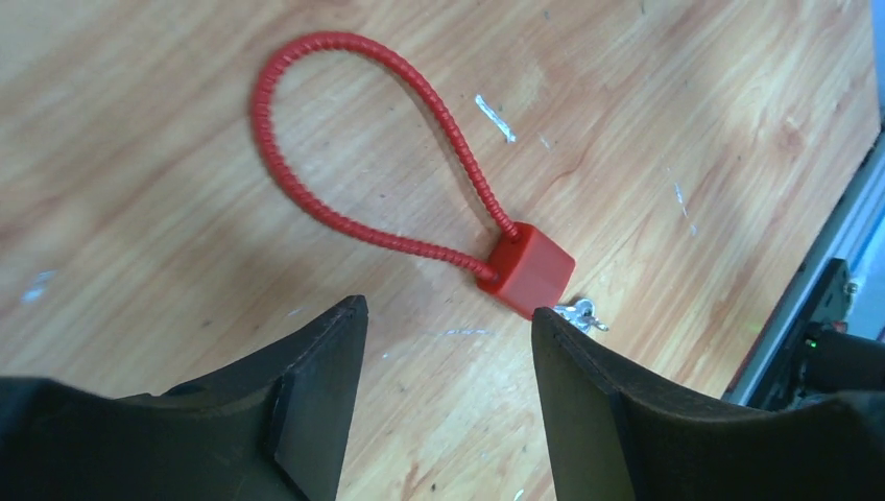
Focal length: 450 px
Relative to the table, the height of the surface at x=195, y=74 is 0.0 in.
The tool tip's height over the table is 1.2 in.
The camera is 5.9 in above the table.
